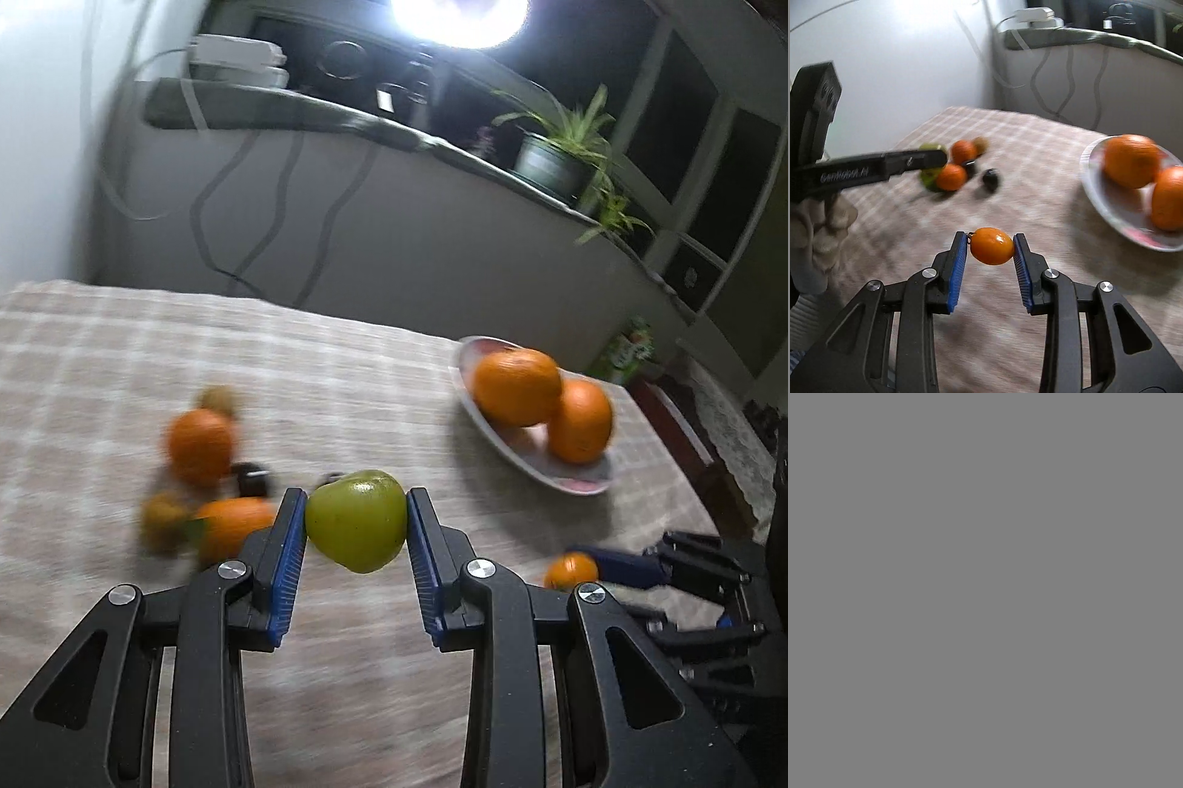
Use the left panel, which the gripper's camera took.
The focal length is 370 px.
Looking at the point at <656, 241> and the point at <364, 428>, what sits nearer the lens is the point at <364, 428>.
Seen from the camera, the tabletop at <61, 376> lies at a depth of 16.6 cm.
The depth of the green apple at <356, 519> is 10.3 cm.
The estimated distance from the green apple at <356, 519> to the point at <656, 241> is 236.9 cm.
